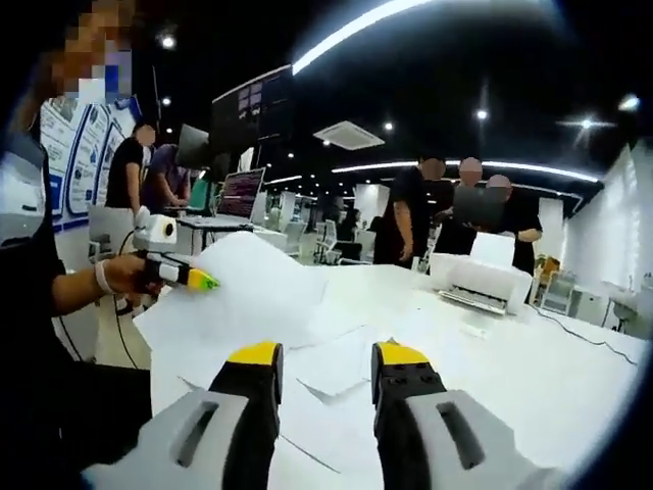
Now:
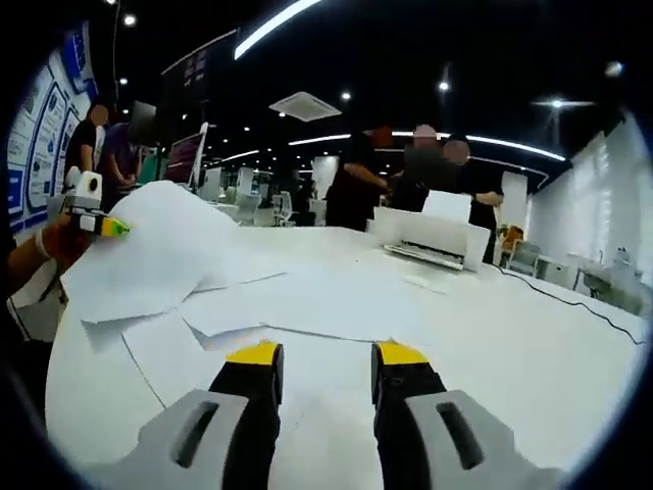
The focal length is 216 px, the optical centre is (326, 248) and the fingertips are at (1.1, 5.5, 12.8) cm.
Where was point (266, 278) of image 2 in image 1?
[350, 331]
